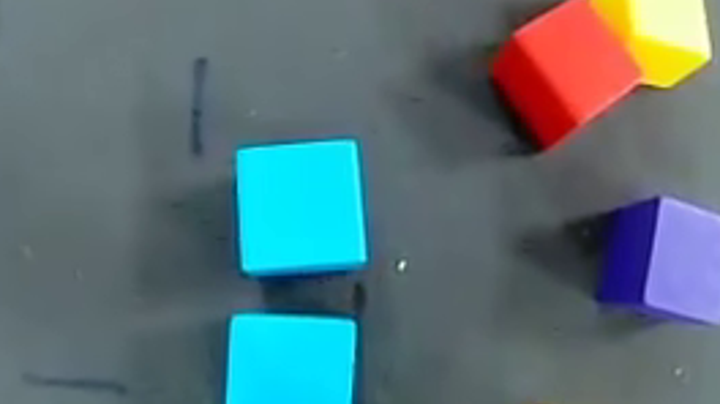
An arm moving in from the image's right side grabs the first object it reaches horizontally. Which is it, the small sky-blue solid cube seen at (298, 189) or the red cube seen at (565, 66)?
The red cube

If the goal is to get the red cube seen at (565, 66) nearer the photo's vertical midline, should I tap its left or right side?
Right

